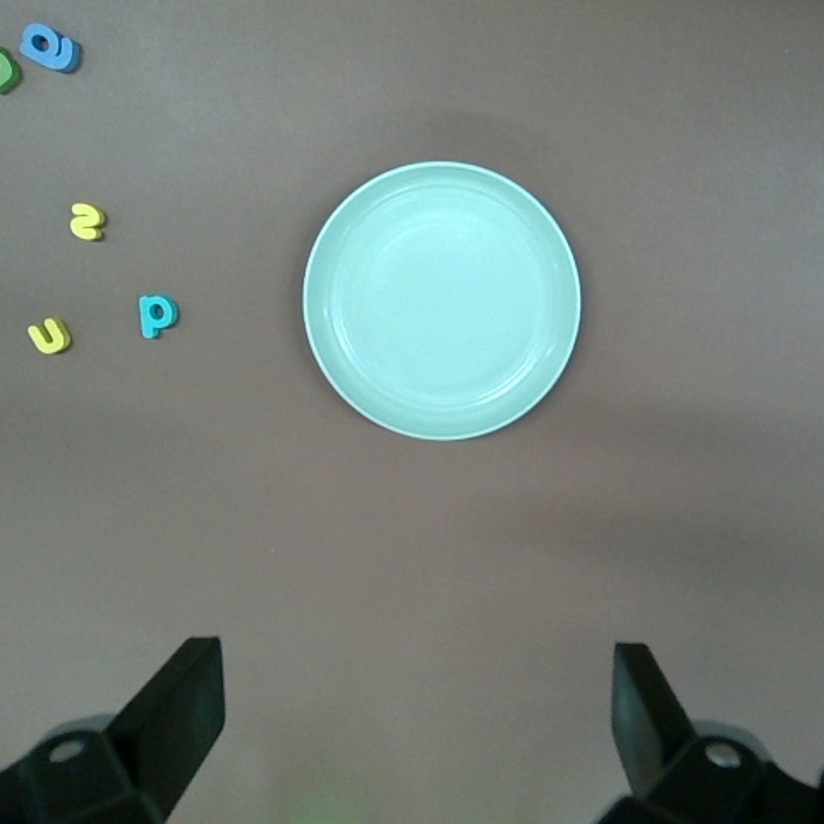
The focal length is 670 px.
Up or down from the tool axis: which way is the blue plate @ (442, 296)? up
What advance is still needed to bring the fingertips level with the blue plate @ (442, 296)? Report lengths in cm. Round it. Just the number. 35
